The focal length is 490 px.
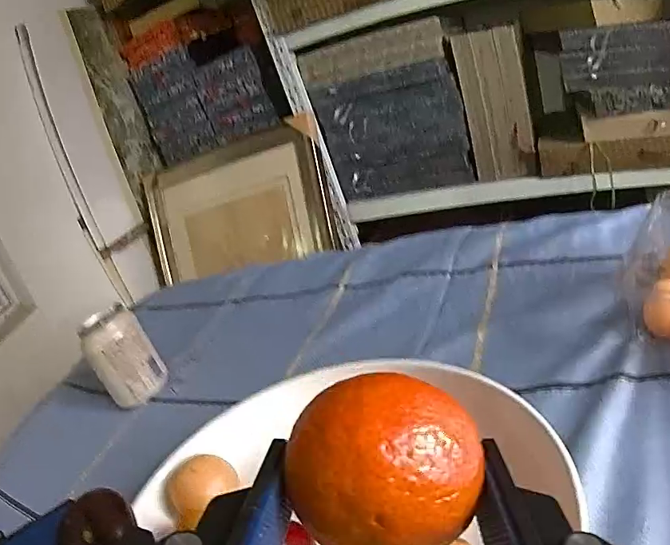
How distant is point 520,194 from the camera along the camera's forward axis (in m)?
1.17

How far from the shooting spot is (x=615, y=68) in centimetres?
93.3

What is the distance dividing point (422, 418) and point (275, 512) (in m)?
0.04

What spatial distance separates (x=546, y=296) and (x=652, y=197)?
0.91m

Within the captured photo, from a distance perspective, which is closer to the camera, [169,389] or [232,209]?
[169,389]

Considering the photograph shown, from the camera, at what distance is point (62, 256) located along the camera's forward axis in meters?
1.35

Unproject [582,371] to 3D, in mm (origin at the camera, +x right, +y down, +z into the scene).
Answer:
(158, 61, 281)

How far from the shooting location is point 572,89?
1003 mm

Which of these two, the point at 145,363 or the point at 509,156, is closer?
the point at 145,363

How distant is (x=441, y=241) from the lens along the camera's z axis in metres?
0.51

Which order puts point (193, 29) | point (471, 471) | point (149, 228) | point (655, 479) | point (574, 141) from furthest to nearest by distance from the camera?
point (149, 228), point (193, 29), point (574, 141), point (655, 479), point (471, 471)

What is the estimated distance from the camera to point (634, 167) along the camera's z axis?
0.99 meters

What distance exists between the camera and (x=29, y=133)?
1.25 m

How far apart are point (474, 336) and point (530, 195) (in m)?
0.92

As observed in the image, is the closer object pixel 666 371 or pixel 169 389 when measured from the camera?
pixel 666 371

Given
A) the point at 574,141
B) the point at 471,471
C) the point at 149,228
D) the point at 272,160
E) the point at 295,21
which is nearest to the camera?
the point at 471,471

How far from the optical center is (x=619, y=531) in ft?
0.59

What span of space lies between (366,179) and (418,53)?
0.38m

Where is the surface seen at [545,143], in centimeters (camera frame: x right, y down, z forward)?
(51.0, -33.1, 110.9)

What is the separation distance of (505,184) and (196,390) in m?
1.00

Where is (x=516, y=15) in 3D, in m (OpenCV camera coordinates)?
(0.439, -0.671, 1.072)

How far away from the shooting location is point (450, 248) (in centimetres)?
48.7

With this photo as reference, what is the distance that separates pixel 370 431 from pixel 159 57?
1673 millimetres
